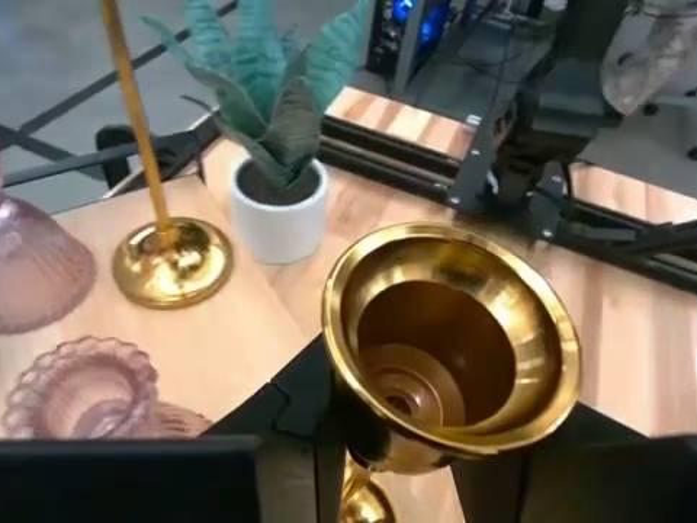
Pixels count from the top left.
point (103, 302) range from camera (centimeters): 26.3
point (413, 266) or point (305, 108) farther away: point (305, 108)
straight-line distance point (471, 105) to point (167, 289) (centimeters): 223.0
point (211, 356) compared to point (471, 105), nearer: point (211, 356)
point (167, 289) camera distance (centimeters): 26.8
estimated 3D distance, point (305, 108) to point (148, 144) (centimeters): 17.0
